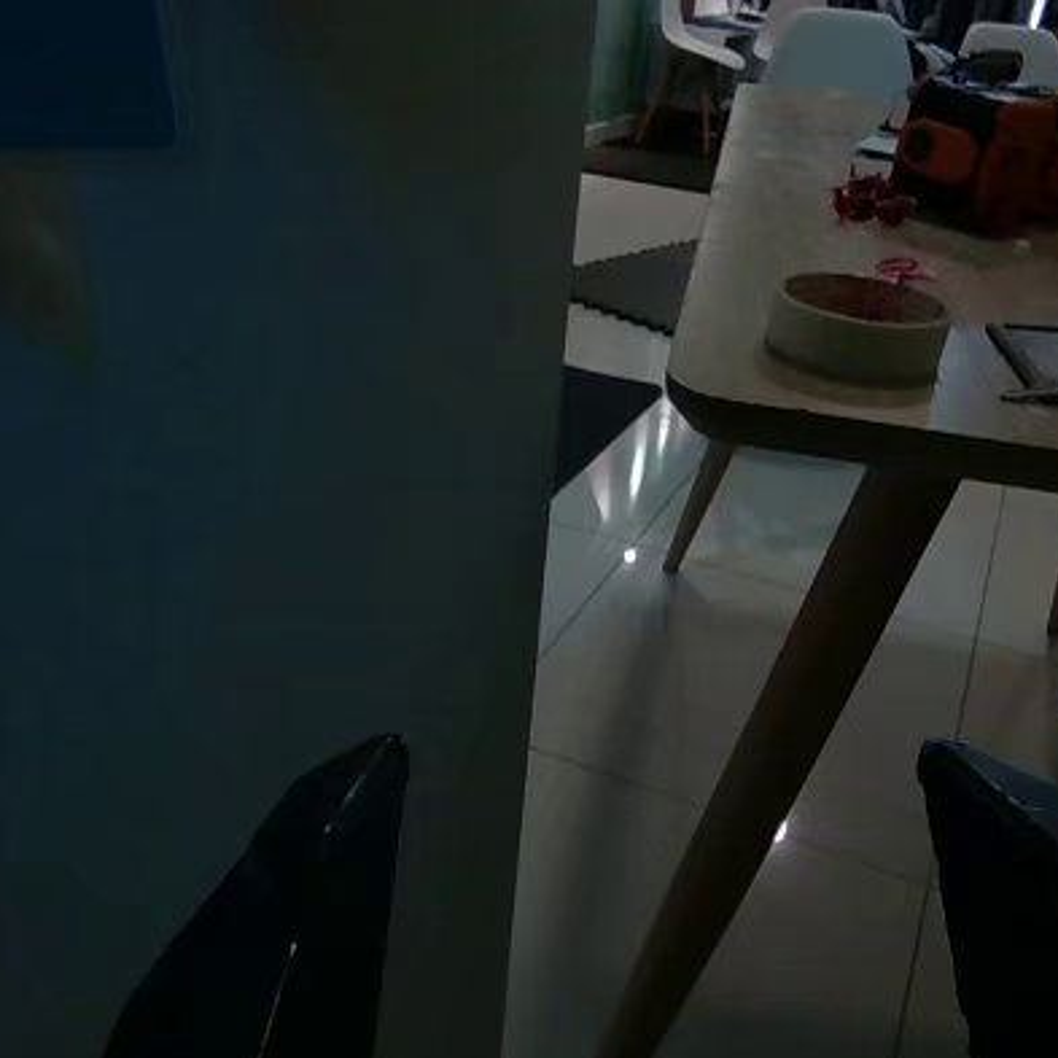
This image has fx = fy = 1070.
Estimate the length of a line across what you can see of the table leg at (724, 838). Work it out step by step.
Physical size ≈ 4.1 cm
Opposite edges: (701, 826), (764, 858)
Size in pixels = √((764 - 701)² + (858 - 826)²) = 71 px
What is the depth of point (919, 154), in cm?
78.2
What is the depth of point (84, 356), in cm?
20.8
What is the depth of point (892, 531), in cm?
53.7
